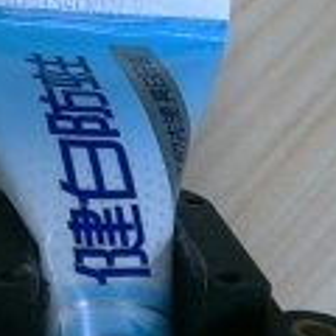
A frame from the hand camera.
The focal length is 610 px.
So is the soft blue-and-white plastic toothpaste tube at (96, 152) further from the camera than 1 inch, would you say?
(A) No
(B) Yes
(B) Yes

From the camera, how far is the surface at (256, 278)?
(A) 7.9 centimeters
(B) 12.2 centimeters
(A) 7.9 centimeters

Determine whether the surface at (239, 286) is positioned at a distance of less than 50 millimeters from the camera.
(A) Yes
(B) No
(B) No

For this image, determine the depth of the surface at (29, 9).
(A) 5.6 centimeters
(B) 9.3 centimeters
(B) 9.3 centimeters

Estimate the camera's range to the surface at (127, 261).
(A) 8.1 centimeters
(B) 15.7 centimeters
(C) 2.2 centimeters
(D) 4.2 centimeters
(A) 8.1 centimeters

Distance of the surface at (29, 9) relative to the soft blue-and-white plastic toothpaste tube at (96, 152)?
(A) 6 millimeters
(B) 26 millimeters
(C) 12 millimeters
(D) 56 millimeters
(B) 26 millimeters

